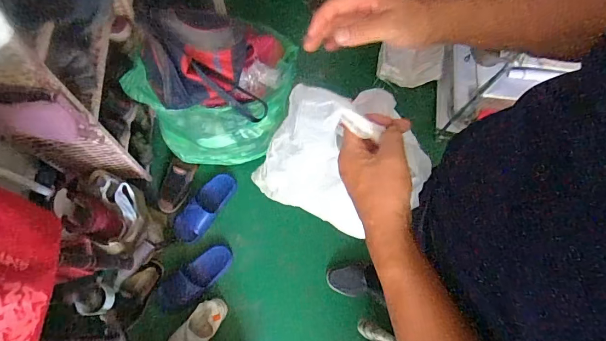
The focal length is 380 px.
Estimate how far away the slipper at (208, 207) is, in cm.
148.8
